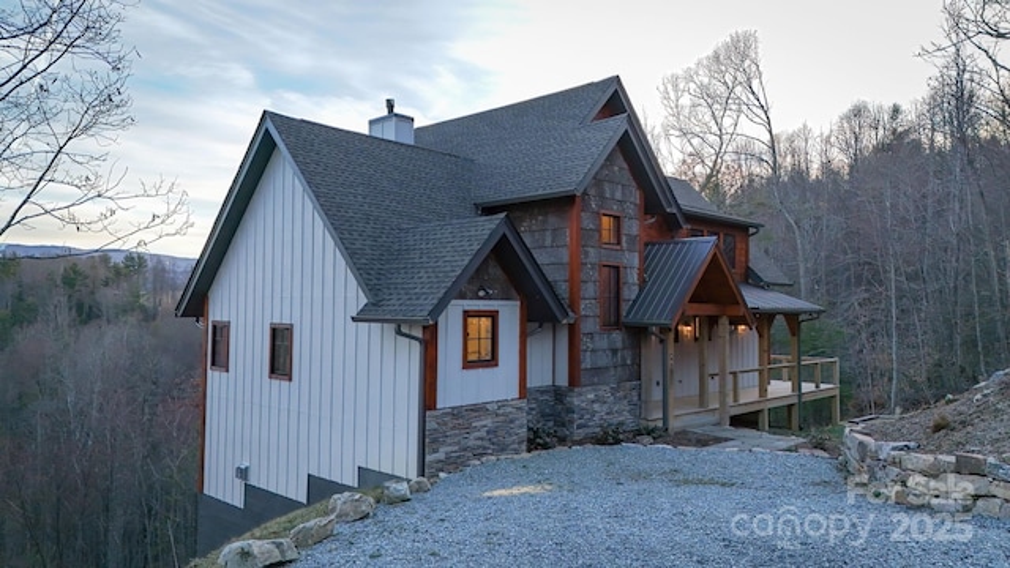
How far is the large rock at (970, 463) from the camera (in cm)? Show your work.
Edge pixels: (955, 462), (986, 465)
Real size ≈ 30.6 cm
Size in the image = √((986 − 955)² + (465 − 462)²) = 31 px
Focal length ≈ 650 px
Depth = focal length × real size / size in the image = 650 × 30.6 / 31 = 641.6 cm
